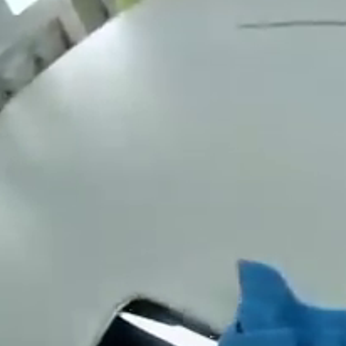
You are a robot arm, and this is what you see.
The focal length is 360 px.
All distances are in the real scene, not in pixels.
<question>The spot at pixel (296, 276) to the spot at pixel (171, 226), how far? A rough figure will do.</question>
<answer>About 8 centimeters apart.</answer>
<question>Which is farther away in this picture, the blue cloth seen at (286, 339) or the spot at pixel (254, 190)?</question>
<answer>Looks like the spot at pixel (254, 190).</answer>
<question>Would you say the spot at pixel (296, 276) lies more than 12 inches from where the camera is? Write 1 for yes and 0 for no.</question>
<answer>0</answer>
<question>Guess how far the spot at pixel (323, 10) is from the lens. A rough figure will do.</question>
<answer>Roughly 38 centimeters from the viewpoint.</answer>
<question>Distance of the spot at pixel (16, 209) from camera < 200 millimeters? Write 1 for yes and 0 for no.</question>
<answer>0</answer>
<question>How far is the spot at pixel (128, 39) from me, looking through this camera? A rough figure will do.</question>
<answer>The depth is 58 centimeters.</answer>
